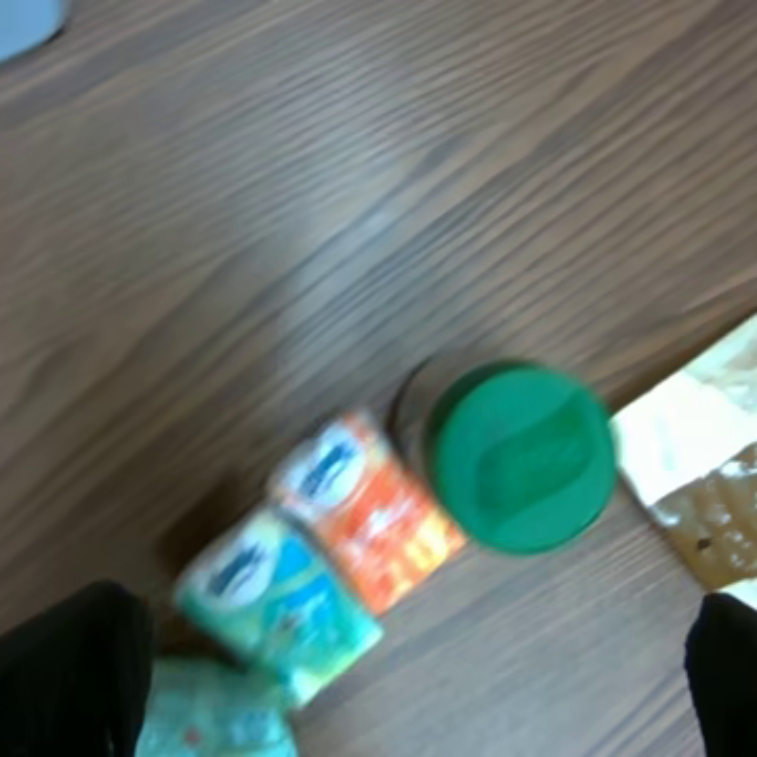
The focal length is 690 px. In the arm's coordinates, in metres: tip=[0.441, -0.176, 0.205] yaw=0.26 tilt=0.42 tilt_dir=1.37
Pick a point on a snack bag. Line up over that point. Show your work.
Snack bag: pixel (343, 484)
Where the gripper would land: (322, 423)
Offset right in the picture ≈ 0.008 m
Offset up in the picture ≈ -0.024 m
Picture right, in the arm's axes = (cos(yaw), sin(yaw)) = (cos(0.26), sin(0.26)) = (0.966, 0.257)
Picture up, in the arm's axes = (-sin(yaw), cos(yaw)) = (-0.257, 0.966)
Move = offset right × picture right + offset up × picture up = 0.008 × (0.966, 0.257) + (-0.024) × (-0.257, 0.966) = (0.014, -0.021) m
Target = tip + move = (0.441, -0.176) + (0.014, -0.021) = (0.455, -0.197) m
Length of the move = √(0.014² + (-0.021)²) = 0.025 m
Lined up already (within 0.02 m)? 0.025 ≥ 0.02, so no
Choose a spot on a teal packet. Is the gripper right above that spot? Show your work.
Teal packet: pixel (266, 596)
Where the gripper would land: (322, 423)
Offset right in the picture ≈ -0.023 m
Offset up in the picture ≈ -0.068 m
Picture right, in the arm's axes = (cos(yaw), sin(yaw)) = (cos(0.26), sin(0.26)) = (0.966, 0.257)
Picture up, in the arm's axes = (-sin(yaw), cos(yaw)) = (-0.257, 0.966)
Move = offset right × picture right + offset up × picture up = -0.023 × (0.966, 0.257) + (-0.068) × (-0.257, 0.966) = (-0.005, -0.072) m
Target = tip + move = (0.441, -0.176) + (-0.005, -0.072) = (0.436, -0.248) m
Length of the move = √((-0.005)² + (-0.072)²) = 0.072 m
Lined up (within 0.02 m)? 0.072 ≥ 0.02, so no
